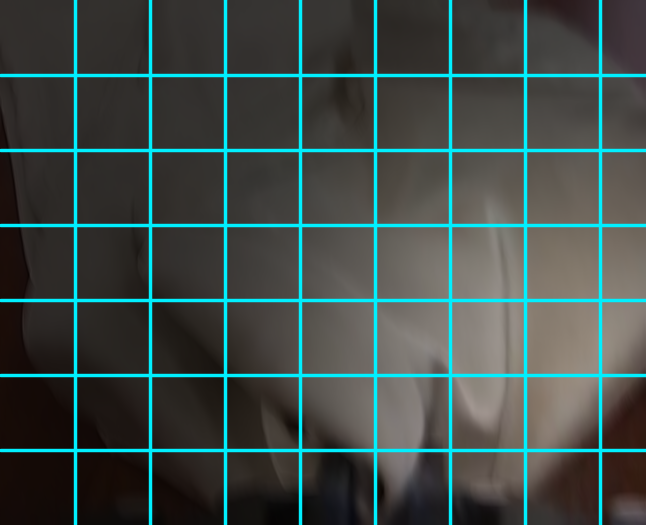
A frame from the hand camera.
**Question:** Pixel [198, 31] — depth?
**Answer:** By my estimate, pixel [198, 31] is 28.3 centimeters from the camera.

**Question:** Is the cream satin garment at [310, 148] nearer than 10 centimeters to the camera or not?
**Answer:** nope

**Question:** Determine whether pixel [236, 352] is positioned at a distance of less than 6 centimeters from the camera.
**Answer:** nope

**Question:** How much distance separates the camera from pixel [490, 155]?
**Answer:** Along the camera's viewing axis, pixel [490, 155] is 18.1 centimeters out.

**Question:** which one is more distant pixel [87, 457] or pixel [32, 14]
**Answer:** Between pixel [87, 457] and pixel [32, 14], the greater distance from the camera belongs to pixel [32, 14].

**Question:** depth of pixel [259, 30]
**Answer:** By my estimate, pixel [259, 30] is 29.0 centimeters from the camera.

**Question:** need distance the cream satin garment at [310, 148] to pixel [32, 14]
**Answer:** Taking depth into account, the cream satin garment at [310, 148] and pixel [32, 14] are 22.4 centimeters apart.

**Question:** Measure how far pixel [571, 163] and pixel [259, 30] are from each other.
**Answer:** The estimated distance from pixel [259, 30] to pixel [571, 163] is 17.0 centimeters.

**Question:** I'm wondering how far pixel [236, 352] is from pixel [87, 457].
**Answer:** Taking depth into account, pixel [87, 457] and pixel [236, 352] are 7.9 centimeters apart.

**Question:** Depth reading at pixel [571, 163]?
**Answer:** The camera sees pixel [571, 163] at a depth of 17.6 centimeters.

